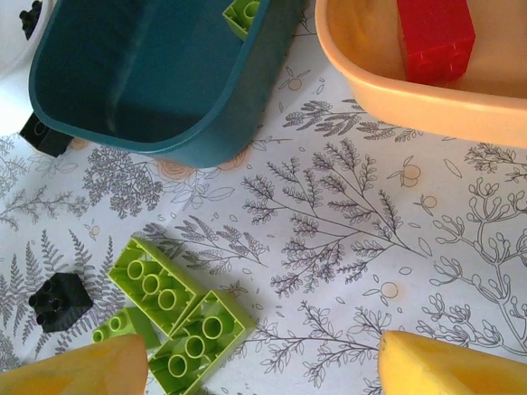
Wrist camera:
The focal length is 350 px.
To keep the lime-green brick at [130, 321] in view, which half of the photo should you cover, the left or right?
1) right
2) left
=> 1) right
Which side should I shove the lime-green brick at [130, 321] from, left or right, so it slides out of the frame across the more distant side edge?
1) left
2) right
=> 1) left
